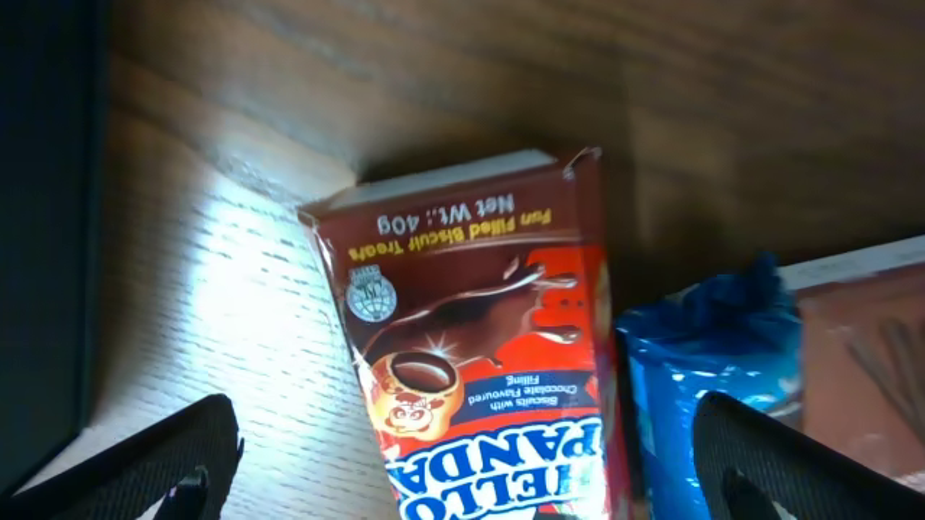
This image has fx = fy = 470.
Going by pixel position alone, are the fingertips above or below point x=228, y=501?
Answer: Above
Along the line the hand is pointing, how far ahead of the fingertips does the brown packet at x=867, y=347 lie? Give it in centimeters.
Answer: 3.4 cm
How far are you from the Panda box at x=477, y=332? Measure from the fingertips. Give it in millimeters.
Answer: 23 mm
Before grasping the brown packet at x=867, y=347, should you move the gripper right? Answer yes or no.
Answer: Yes
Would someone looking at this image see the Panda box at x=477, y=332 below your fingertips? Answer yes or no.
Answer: No
